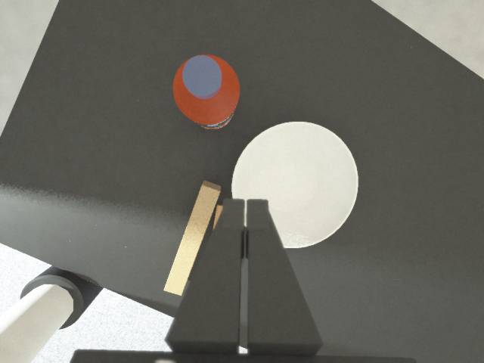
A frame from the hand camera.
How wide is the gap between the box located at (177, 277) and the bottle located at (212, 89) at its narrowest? 76 mm.
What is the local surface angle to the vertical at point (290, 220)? 52°.
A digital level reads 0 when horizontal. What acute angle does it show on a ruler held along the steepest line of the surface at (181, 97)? 61°.
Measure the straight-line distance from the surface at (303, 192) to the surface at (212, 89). 246 mm.
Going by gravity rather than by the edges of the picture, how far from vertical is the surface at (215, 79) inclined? 89°.
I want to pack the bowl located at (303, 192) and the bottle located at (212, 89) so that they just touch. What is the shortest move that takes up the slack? 39 mm.
